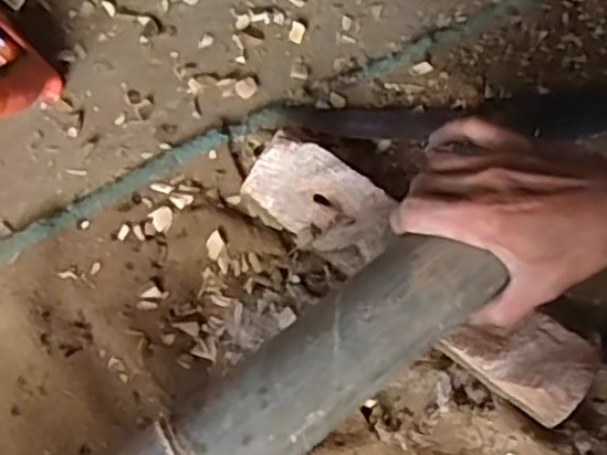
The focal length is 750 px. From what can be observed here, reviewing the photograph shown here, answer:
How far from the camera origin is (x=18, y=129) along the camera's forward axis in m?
0.650

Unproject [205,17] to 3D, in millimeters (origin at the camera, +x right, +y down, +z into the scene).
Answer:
(-89, -191, 688)

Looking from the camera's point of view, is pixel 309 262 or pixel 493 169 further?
pixel 309 262

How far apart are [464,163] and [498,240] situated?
0.193 feet

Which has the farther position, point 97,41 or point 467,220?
point 97,41

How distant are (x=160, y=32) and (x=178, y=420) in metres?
0.374

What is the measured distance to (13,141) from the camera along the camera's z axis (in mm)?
646

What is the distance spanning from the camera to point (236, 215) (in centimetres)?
62.2

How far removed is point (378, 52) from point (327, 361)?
1.096 feet

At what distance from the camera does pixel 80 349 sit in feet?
1.932

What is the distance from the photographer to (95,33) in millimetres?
680

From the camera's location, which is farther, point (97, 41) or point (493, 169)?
point (97, 41)

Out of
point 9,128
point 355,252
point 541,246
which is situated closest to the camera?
point 541,246

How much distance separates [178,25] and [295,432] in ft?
1.310

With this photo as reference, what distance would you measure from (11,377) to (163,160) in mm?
207

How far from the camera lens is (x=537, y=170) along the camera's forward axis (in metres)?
0.459

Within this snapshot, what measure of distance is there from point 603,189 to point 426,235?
0.110 m

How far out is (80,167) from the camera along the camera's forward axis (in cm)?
63.8

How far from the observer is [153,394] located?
57.9 centimetres

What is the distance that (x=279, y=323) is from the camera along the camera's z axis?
1.938ft

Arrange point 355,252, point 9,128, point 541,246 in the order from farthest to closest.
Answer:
point 9,128 > point 355,252 > point 541,246

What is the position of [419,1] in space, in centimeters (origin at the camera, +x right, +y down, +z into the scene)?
(10.8, -20.9, 69.6)

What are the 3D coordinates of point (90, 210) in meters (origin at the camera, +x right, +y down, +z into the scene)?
(-0.175, -0.014, 0.625)
